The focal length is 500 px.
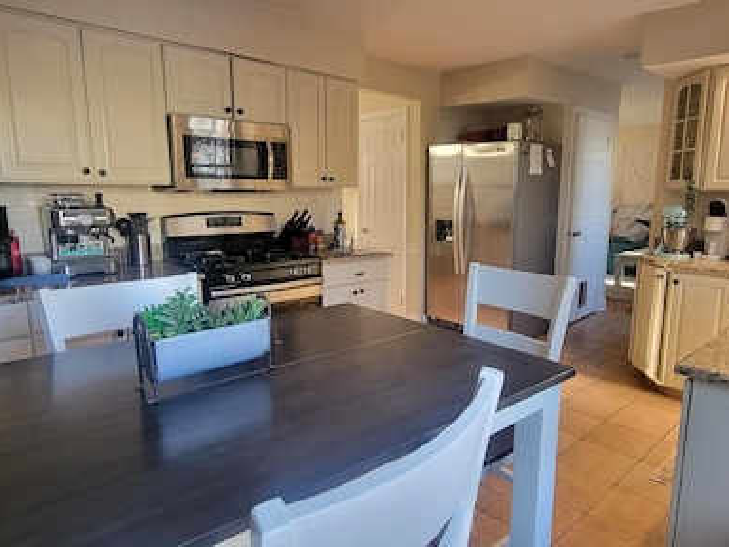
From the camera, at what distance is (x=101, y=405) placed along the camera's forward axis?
1042 mm

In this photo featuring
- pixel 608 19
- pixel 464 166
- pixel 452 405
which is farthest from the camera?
pixel 464 166

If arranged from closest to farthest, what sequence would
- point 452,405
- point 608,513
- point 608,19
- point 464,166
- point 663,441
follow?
point 452,405 → point 608,513 → point 663,441 → point 608,19 → point 464,166

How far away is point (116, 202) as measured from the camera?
2927mm

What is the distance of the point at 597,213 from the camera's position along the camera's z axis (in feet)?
15.3

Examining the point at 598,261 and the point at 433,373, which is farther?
the point at 598,261

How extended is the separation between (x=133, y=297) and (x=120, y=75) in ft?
5.14

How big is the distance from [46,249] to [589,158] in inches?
165

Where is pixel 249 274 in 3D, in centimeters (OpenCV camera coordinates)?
(-64, 1, 287)

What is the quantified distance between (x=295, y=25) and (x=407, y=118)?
1.52m

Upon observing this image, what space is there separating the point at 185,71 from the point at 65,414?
2.33 metres

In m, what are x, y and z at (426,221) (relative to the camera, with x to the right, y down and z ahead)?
(0.57, -0.47, 4.51)

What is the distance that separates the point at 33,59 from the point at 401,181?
2.82 meters

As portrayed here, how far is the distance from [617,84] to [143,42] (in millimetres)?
4127

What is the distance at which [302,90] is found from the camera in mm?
3281

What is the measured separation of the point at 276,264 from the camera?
2.99 m

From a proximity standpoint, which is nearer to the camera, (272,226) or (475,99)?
(272,226)

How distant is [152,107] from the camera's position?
9.06 feet

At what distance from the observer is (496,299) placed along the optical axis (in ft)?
5.58

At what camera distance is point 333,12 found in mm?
3003

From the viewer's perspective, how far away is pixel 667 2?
8.87 ft

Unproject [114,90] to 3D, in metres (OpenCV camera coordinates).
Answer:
(-1.27, -0.94, 2.64)

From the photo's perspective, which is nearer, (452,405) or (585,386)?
(452,405)
